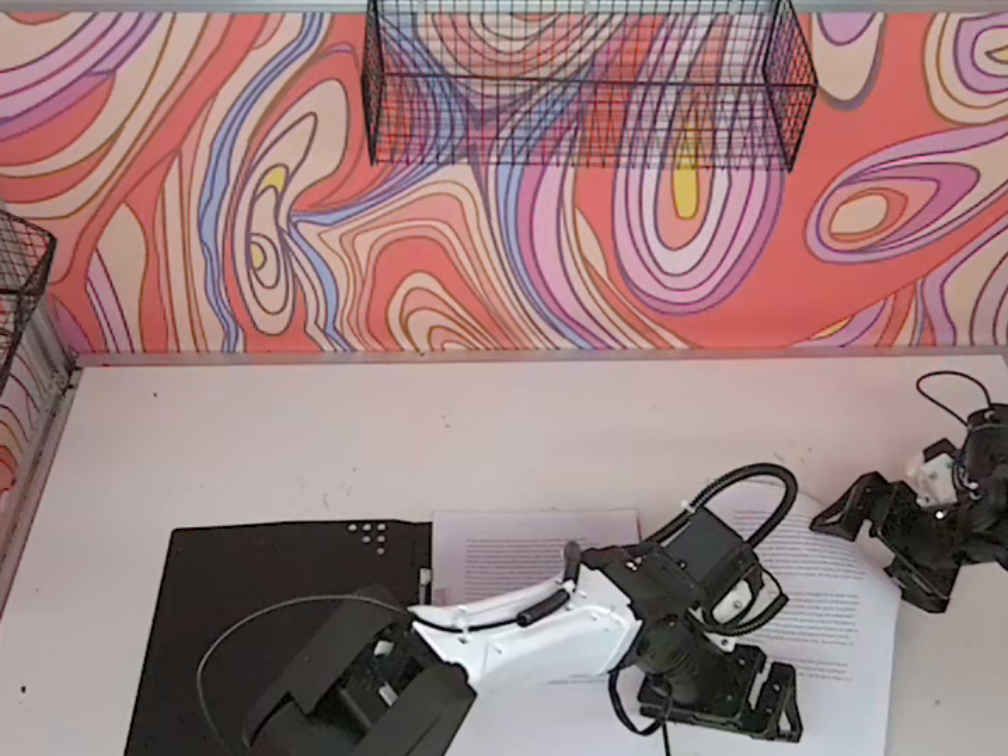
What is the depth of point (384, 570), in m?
1.039
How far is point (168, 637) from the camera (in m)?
1.005
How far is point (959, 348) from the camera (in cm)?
129.3
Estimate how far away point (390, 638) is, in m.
0.590
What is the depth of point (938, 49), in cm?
100.7
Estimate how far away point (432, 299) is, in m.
1.220
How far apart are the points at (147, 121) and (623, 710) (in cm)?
74.2
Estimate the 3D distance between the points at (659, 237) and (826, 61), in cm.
25.3
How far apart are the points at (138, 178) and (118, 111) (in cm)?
7.6
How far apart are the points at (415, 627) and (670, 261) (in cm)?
72.9
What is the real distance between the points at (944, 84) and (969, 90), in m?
0.029
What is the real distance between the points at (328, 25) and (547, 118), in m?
0.232
